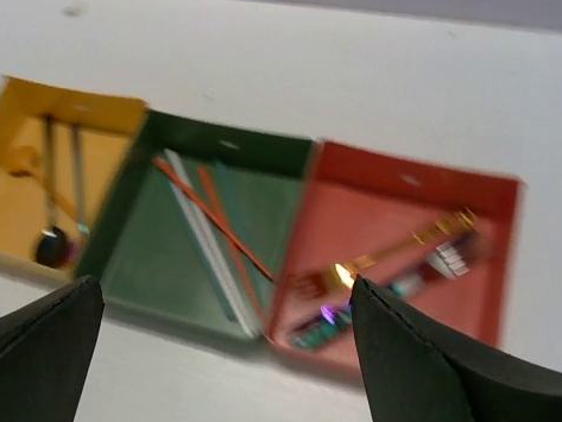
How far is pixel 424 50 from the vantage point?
579 millimetres

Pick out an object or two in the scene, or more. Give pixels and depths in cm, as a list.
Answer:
- red tray (387,201): 48.9 cm
- gold fork (417,239): 46.8 cm
- green tray (144,254): 47.3 cm

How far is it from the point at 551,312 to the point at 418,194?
159mm

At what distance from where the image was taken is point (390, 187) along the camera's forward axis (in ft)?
1.573

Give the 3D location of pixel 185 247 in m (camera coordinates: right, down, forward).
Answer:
(-0.098, 0.038, 0.474)

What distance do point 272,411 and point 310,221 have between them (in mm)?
187

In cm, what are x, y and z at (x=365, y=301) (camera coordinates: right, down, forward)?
(2.4, 2.6, 13.6)

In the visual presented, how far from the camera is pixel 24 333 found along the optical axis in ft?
0.303

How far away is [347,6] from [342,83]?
0.403 ft

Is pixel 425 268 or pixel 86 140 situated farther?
pixel 86 140

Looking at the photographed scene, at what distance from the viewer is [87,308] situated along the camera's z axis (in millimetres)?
130

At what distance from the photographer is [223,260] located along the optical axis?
464mm

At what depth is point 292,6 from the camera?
2.051 ft

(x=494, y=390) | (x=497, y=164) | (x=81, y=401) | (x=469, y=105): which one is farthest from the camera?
(x=469, y=105)

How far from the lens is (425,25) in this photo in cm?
59.7

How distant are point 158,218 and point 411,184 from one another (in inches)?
10.28

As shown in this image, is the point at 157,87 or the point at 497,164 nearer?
the point at 497,164

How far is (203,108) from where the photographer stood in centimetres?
55.7
